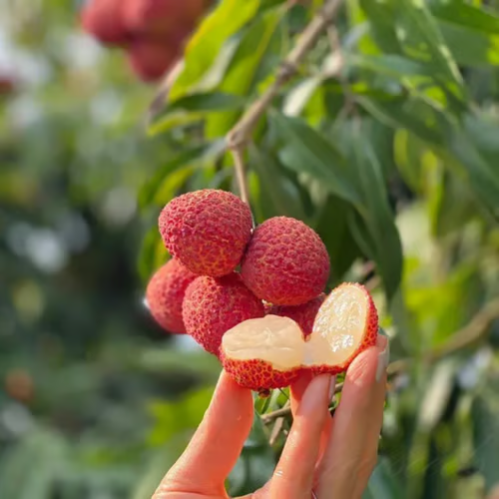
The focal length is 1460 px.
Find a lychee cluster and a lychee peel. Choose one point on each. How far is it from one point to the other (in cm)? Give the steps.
Lychee cluster: pixel (254, 292), depth: about 53.4 cm
Lychee peel: pixel (298, 351), depth: about 50.4 cm
Gap in the image plane: about 2.5 cm
Depth gap = 53.4 - 50.4 = 3.0 cm
Distance = sqrt(gap in the image plane^2 + depth gap^2) = sqrt(2.5^2 + 3.0^2) = 3.9 cm
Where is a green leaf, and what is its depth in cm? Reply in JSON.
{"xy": [246, 68], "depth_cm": 76.8}
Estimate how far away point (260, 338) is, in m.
0.506
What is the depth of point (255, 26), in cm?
76.1
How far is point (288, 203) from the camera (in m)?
0.692
